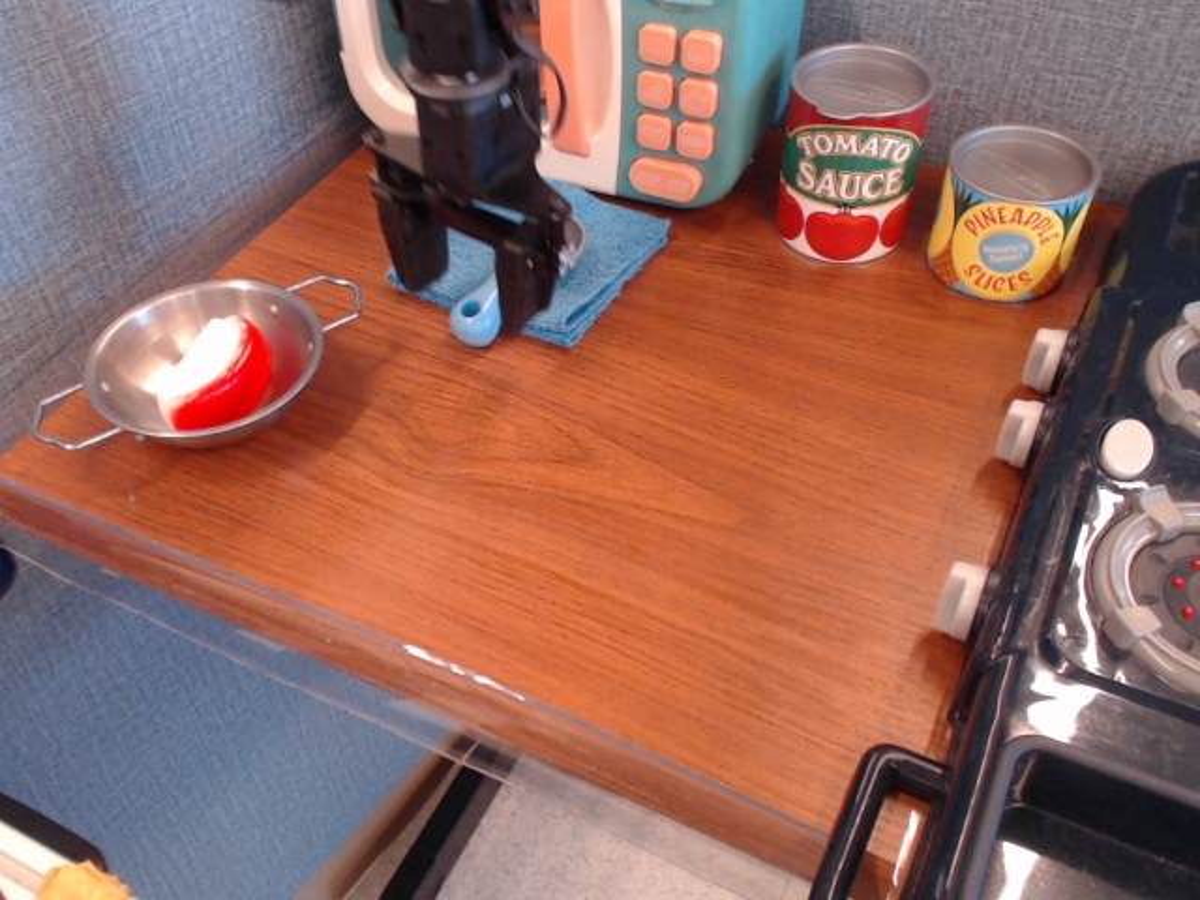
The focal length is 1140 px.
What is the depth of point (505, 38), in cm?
41.4
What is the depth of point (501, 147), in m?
0.449
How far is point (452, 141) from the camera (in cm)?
43.6
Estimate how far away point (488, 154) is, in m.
0.444
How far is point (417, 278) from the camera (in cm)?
50.8
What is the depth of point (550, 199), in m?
0.444
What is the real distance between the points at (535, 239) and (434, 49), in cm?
8.0
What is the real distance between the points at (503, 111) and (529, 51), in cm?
2.5
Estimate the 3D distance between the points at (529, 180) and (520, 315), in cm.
5.6
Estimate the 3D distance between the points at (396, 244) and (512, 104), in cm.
8.7
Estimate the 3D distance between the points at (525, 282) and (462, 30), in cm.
10.0
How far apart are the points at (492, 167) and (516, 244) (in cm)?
3.2
